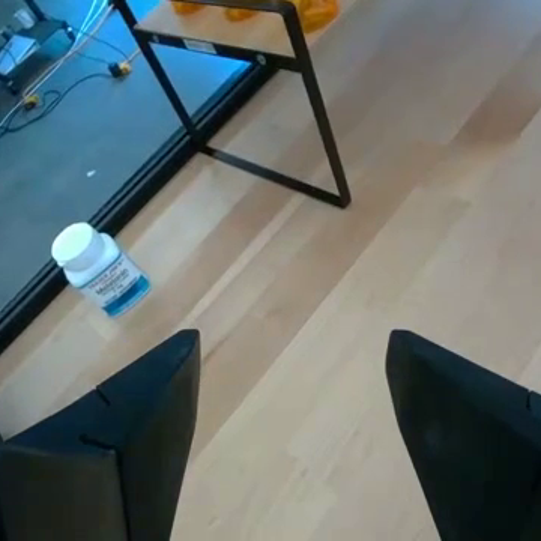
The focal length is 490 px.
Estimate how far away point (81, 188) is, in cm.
214.6
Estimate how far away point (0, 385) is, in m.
0.45
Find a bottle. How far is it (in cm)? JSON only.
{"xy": [101, 271], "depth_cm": 40.7}
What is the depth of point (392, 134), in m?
0.45
